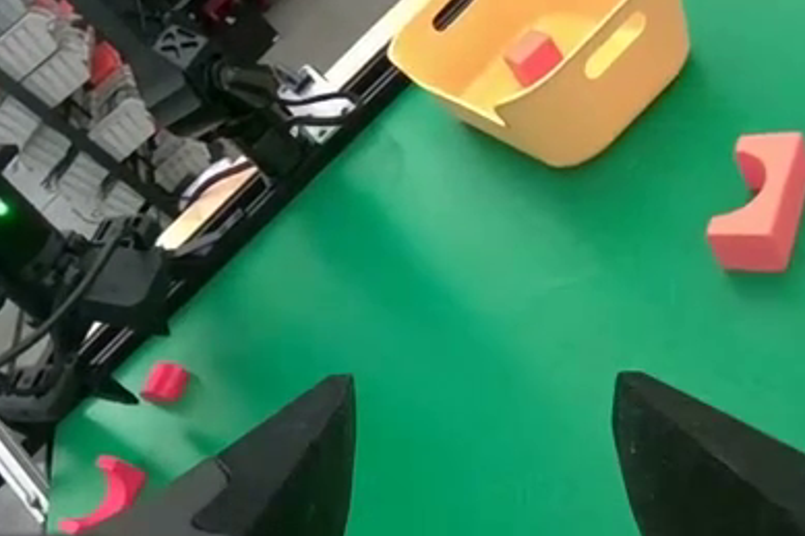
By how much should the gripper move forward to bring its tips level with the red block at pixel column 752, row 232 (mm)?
191 millimetres
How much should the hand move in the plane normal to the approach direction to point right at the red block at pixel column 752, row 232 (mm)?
right 137 millimetres; down 27 millimetres
